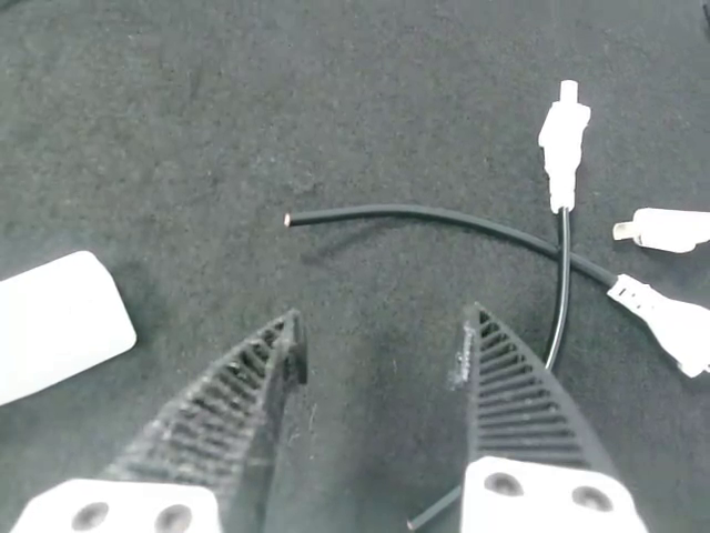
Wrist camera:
Operator: Estimate the distance from the camera to point (124, 151).
Robot: Measured from the camera, point (124, 151) is 7.4 inches away.
Operator: Point (650, 342): more than 6 inches from the lens or not? True or false?
Robot: True.
Operator: From the camera, how far is point (614, 272)?
Robot: The estimated depth of point (614, 272) from the camera is 7.7 inches.
Operator: Give me the depth of point (52, 259).
Robot: The estimated depth of point (52, 259) from the camera is 6.8 inches.
Operator: What distance is point (506, 195) from the camera at?
Robot: The camera is separated from point (506, 195) by 8.0 inches.
